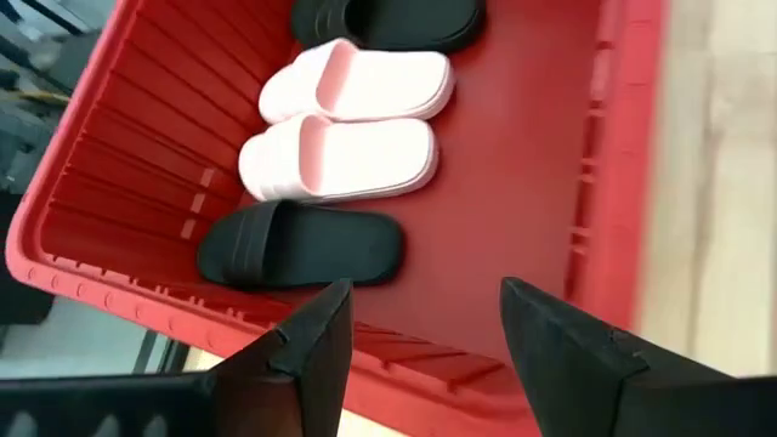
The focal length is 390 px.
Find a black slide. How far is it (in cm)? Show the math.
Location: (284, 244)
Opposite edges: (298, 205), (301, 286)
Apparent span = √((301 − 298)² + (286 − 205)²) = 81 px
Actual span ≈ 8.8 cm
Distance from the camera = focal length × actual span ÷ apparent span = 390 × 8.8 ÷ 81 = 42.4 cm
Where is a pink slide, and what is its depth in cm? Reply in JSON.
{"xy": [349, 84], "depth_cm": 45.2}
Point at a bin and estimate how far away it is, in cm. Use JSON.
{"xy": [527, 210], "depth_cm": 36.4}
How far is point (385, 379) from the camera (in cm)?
17.2
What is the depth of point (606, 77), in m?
0.17
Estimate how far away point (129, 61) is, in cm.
36.6
